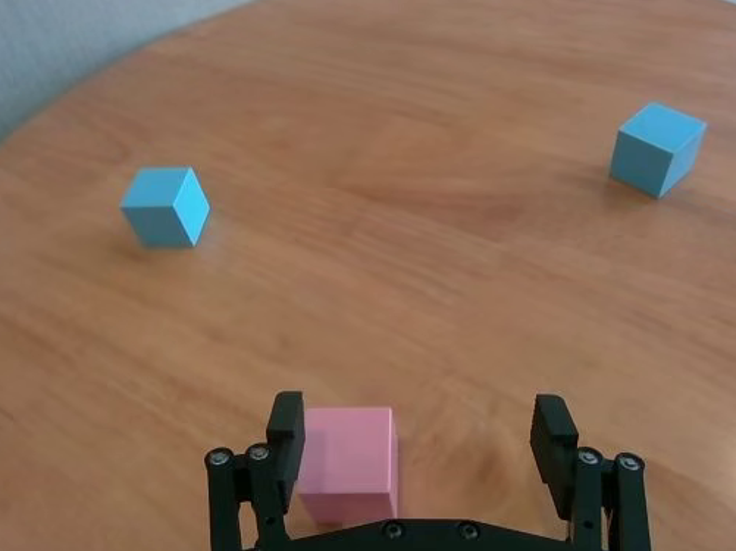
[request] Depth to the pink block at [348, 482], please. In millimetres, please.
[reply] 183 millimetres
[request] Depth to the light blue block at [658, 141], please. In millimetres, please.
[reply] 276 millimetres
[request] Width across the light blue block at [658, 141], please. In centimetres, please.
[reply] 4.3 centimetres
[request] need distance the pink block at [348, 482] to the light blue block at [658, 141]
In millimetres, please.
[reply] 214 millimetres
